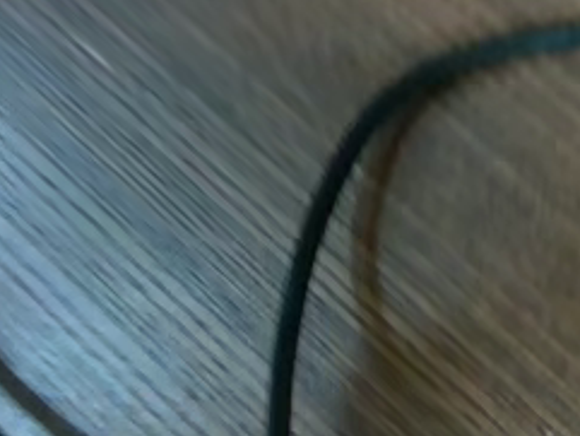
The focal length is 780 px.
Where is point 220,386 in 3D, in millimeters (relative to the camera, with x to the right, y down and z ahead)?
(-10, 26, 128)

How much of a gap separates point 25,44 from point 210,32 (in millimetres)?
32

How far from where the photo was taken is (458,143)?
11.4 cm

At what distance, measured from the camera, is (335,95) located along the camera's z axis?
121 millimetres

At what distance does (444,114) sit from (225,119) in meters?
0.035

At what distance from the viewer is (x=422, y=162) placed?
11.6 cm

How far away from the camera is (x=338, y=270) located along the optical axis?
0.397 ft

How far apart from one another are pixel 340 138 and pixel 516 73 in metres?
0.028

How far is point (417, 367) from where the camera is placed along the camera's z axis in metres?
0.117

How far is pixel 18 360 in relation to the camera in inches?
5.54

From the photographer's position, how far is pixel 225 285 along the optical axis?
128 mm

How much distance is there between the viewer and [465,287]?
0.375ft

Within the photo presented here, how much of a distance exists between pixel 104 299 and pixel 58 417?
2.1 cm

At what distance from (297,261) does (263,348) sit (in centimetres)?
1.5

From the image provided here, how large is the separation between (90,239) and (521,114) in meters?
0.072

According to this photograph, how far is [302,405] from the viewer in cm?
12.3

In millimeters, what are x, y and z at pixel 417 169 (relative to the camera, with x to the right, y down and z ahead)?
(19, -7, 117)

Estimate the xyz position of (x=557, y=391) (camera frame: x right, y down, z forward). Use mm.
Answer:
(39, 26, 109)
